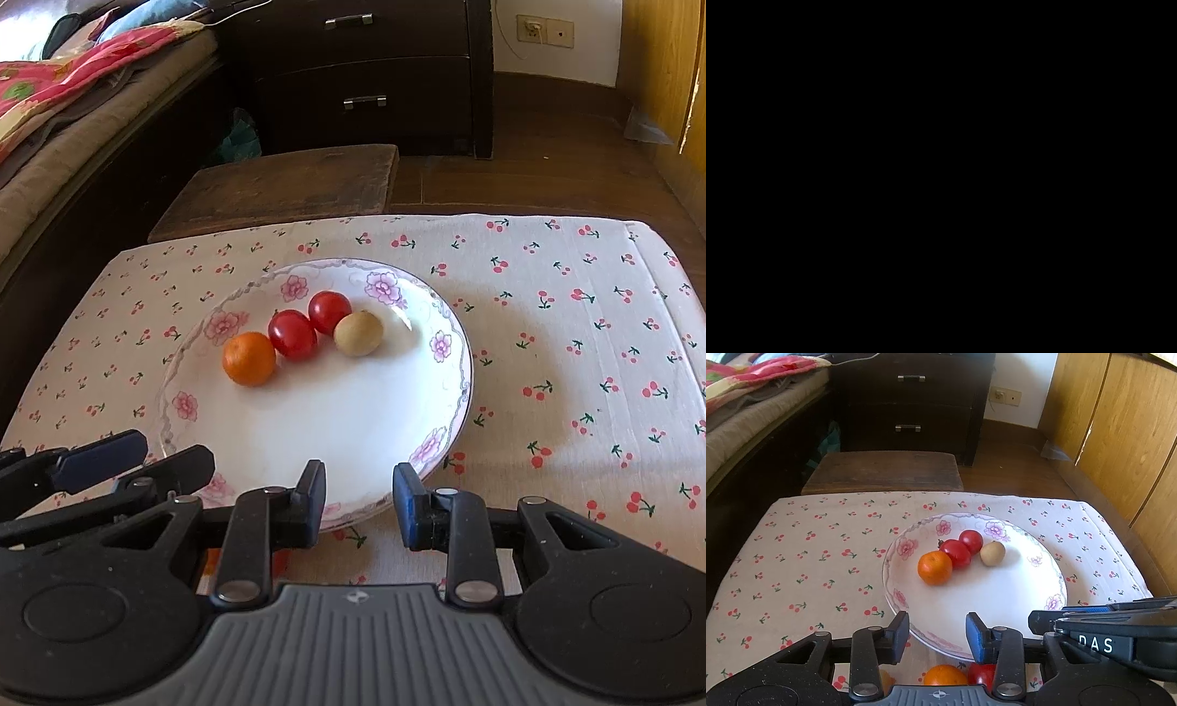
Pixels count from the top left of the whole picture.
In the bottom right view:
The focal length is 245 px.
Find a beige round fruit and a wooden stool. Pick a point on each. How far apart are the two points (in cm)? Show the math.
Beige round fruit: at (992, 553), depth ≈ 26.3 cm
Wooden stool: at (881, 471), depth ≈ 40.7 cm
Difference across the image ≈ 22.2 cm
Depth difference = 40.7 - 26.3 = 14.4 cm
Distance = √(difference across the image² + depth difference²) = √(22.2² + 14.4²) = 26.5 cm
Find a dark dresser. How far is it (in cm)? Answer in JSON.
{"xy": [907, 400], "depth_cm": 72.2}
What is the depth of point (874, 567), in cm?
26.7
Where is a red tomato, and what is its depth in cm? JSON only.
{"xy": [981, 673], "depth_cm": 17.4}
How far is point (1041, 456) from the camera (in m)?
1.187
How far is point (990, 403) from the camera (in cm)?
108.3
